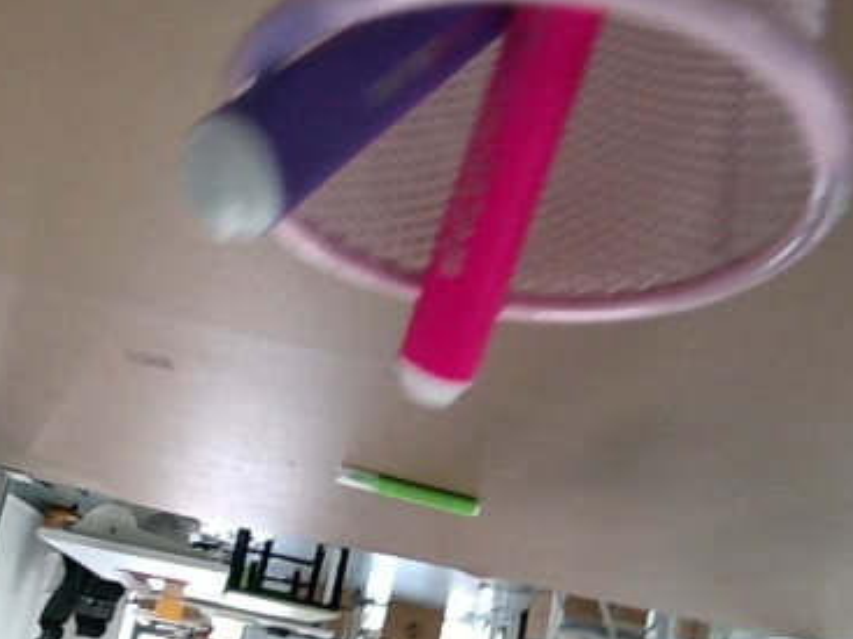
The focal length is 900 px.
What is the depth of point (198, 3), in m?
0.24
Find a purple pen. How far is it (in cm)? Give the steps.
Position in the image: (342, 105)
Opposite edges: (305, 55), (375, 139)
Span in pixels = sqrt((375 - 305)**2 + (139 - 55)**2) = 109 px
Physical span ~ 1.5 cm
Depth = focal length * physical span / span in pixels = 900 * 1.5 / 109 = 12.4 cm
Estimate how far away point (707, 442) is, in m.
0.50
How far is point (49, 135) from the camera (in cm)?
32.1
